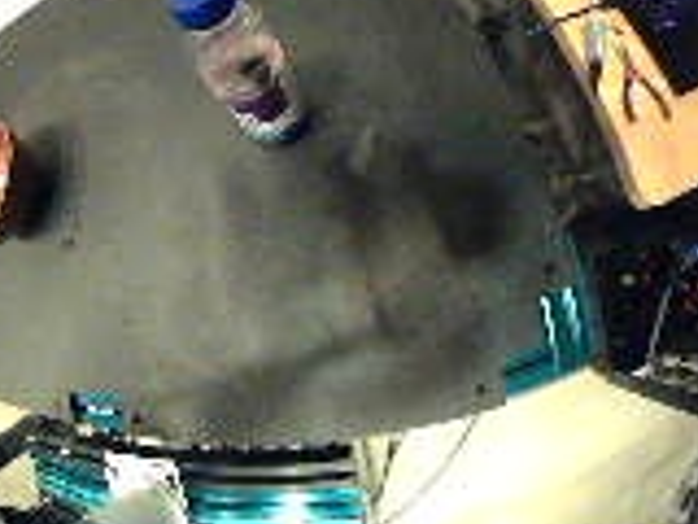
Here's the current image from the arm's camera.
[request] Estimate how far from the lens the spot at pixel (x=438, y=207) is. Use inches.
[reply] 12
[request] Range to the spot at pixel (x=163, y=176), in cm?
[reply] 34
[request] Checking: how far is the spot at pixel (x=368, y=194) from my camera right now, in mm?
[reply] 319
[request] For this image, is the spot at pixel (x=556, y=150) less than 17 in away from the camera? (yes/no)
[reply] No
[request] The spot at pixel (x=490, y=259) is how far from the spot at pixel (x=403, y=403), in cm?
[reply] 15
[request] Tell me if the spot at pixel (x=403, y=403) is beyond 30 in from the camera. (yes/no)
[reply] No
